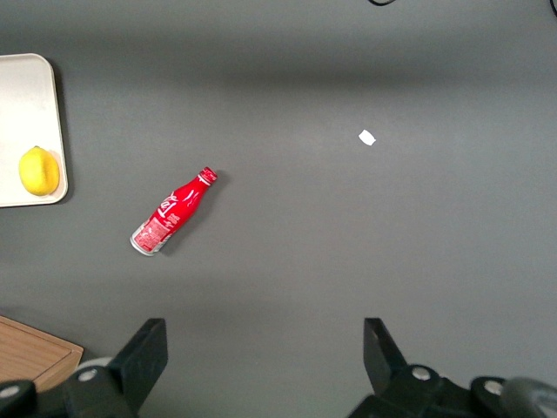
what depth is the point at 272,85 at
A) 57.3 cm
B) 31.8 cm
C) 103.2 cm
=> A
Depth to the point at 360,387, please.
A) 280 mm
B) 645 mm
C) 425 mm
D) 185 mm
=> B
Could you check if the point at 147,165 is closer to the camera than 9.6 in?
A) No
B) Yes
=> A
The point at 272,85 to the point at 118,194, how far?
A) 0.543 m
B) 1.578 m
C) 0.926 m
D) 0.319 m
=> D
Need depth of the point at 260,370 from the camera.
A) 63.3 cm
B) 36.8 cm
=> A
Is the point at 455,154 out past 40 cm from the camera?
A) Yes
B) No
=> A
